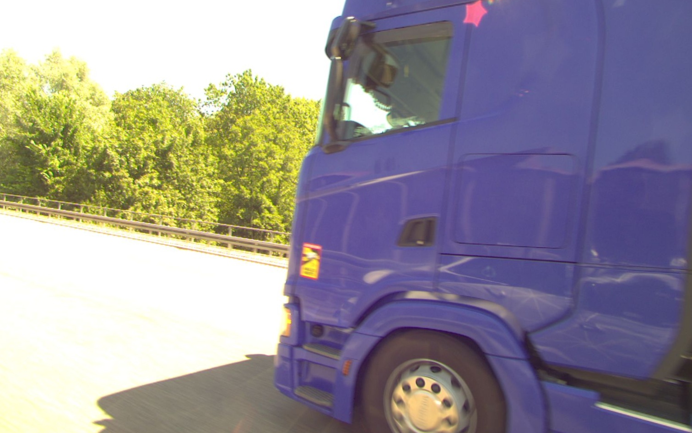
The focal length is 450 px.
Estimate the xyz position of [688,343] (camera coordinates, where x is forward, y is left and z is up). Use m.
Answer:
(2.14, -1.64, -0.59)

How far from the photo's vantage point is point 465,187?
110 inches

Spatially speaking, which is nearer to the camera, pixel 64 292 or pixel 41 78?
pixel 64 292

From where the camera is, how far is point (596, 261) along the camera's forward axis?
2.38 m

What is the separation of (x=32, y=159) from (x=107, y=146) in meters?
10.6

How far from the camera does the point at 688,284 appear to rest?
217cm

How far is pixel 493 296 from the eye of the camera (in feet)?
8.64

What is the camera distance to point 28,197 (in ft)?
110

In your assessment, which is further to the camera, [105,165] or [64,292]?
[105,165]

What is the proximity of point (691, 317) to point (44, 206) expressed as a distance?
36.4 metres

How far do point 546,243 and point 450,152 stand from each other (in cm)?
79

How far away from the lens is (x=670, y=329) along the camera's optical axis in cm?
219

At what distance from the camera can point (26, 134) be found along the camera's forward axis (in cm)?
3375

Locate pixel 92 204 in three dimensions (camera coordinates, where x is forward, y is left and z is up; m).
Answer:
(29.05, 16.23, 0.71)

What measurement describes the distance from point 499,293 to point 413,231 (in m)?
0.66

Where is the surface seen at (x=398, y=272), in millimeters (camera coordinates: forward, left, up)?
(3017, -355, -362)

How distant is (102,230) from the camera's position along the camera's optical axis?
23600 mm

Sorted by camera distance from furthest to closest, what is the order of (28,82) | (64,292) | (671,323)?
(28,82), (64,292), (671,323)

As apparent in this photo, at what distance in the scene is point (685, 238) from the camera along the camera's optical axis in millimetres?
2209

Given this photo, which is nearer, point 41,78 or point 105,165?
point 105,165

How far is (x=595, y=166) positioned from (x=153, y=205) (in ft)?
97.8

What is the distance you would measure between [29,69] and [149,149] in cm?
2039

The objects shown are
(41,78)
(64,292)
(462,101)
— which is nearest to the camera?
(462,101)
